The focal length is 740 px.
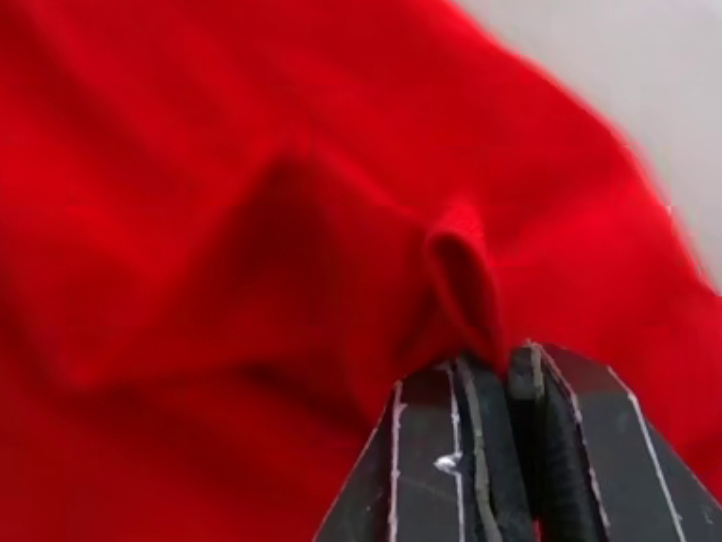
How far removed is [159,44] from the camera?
5.02 inches

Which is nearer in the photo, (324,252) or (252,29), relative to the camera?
(324,252)

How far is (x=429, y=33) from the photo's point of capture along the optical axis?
13.2 cm

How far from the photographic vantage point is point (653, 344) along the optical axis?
11.2 cm

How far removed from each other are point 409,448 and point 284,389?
37mm

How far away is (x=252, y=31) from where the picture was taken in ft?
0.425

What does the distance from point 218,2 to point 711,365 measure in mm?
102

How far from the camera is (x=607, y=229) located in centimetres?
11.8

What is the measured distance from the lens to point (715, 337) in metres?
0.112

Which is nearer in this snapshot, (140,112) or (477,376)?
(477,376)

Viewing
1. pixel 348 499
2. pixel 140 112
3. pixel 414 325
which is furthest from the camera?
pixel 140 112

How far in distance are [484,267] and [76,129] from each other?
7.0 cm

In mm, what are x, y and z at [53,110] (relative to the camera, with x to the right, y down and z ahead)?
(-48, -25, 121)

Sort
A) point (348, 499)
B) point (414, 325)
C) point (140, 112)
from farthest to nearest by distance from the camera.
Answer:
point (140, 112)
point (414, 325)
point (348, 499)

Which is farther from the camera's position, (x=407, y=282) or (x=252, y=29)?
(x=252, y=29)

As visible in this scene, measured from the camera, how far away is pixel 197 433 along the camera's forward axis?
0.102 m

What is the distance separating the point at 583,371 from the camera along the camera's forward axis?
79 millimetres

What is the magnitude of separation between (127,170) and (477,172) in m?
0.055

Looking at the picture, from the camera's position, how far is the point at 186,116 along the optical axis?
0.399 feet

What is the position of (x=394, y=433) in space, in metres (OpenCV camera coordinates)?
(0.003, 0.016, 0.070)

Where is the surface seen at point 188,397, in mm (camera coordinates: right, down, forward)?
(-24, 18, 103)

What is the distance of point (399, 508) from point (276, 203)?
56 mm

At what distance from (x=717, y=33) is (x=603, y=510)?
133mm
